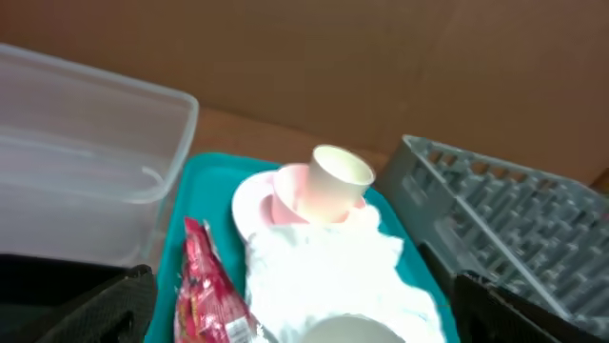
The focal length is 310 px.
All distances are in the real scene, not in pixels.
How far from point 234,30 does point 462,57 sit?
43.0 centimetres

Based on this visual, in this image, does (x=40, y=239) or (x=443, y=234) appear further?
(x=443, y=234)

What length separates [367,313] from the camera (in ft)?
0.84

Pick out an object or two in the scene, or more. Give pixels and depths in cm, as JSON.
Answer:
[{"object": "wrapper", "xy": [206, 285], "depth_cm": 25.5}]

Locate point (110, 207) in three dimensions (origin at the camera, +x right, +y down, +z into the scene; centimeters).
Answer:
(-13.8, 2.5, 21.8)

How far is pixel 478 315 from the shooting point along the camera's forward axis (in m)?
0.08

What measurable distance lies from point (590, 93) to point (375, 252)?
2.373ft

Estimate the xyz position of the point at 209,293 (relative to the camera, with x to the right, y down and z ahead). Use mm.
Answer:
(-78, 100, 253)

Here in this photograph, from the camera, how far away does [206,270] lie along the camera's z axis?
0.853 ft

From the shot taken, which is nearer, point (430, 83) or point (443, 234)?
point (443, 234)

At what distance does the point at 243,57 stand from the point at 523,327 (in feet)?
1.82

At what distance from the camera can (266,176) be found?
1.371 ft

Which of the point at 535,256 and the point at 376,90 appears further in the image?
the point at 376,90

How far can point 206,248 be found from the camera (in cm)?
27.1

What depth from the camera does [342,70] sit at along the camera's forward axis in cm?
57.7

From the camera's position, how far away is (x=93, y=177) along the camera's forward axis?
1.093 feet

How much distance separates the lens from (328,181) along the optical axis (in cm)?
33.1

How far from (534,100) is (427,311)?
0.63 metres
